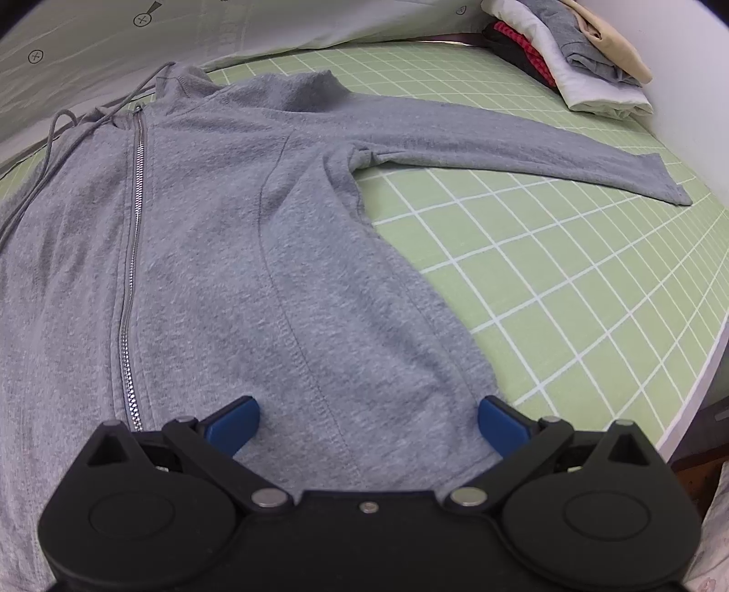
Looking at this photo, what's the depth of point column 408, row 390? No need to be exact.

0.15 metres

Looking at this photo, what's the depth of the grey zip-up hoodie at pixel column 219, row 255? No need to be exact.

0.18 metres

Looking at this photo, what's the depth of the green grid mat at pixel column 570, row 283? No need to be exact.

0.21 metres

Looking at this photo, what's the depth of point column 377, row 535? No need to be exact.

0.05 metres

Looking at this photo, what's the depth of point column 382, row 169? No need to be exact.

0.25 metres

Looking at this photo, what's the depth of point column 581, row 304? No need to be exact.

0.20 metres

